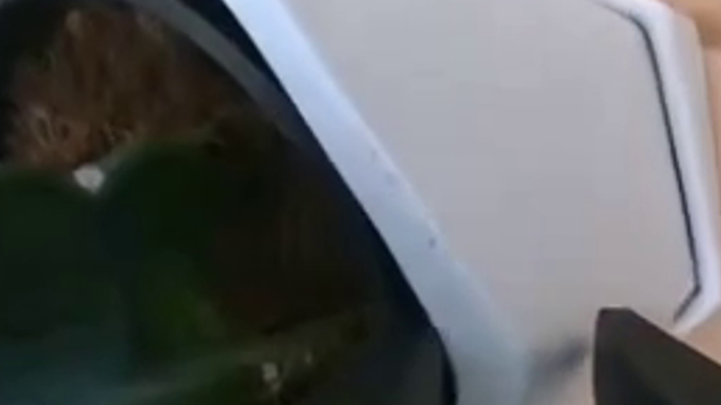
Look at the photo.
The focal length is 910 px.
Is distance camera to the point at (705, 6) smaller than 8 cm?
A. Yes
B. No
B.

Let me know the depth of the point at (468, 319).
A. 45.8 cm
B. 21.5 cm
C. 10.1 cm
C.

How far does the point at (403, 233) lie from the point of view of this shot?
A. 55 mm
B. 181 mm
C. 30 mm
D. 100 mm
D.

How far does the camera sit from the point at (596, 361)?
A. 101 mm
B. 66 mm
A.

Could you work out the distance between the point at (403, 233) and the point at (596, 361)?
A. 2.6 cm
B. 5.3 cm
A.

